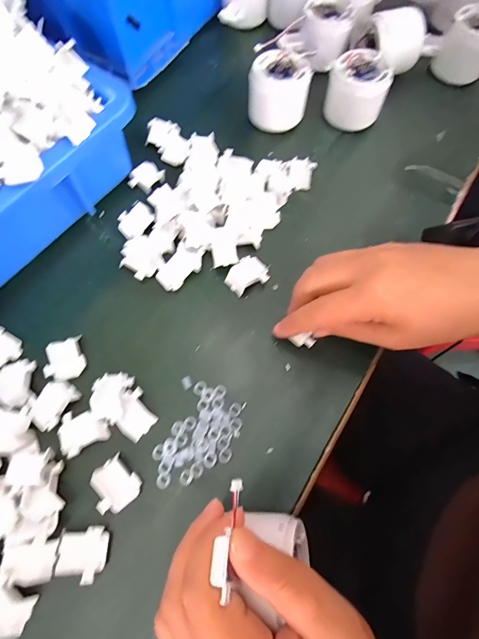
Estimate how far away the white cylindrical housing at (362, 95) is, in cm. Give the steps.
Edges: (358, 48), (358, 132)
Physical size ≈ 8.7 cm
Size in the image = 132 − 48 = 84 px
Focal length ≈ 350 px
Depth = focal length × physical size ÷ size in the image = 350 × 8.7 ÷ 84 = 36.2 cm
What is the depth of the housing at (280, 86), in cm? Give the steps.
Edges: (278, 49), (278, 133)
Physical size ≈ 8.8 cm
Size in the image = 133 − 49 = 84 px
Depth = focal length × physical size ÷ size in the image = 350 × 8.8 ÷ 84 = 36.7 cm
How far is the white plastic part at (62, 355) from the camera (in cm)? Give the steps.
Edges: (68, 338), (67, 380)
Physical size ≈ 3.4 cm
Size in the image = √((68 − 67)² + (380 − 338)²) = 42 px
Depth = focal length × physical size ÷ size in the image = 350 × 3.4 ÷ 42 = 28.3 cm
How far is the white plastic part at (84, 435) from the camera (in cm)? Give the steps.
Edges: (60, 450), (108, 425)
Physical size ≈ 4.1 cm
Size in the image = √((108 − 60)² + (450 − 425)²) = 54 px
Depth = focal length × physical size ÷ size in the image = 350 × 4.1 ÷ 54 = 26.6 cm
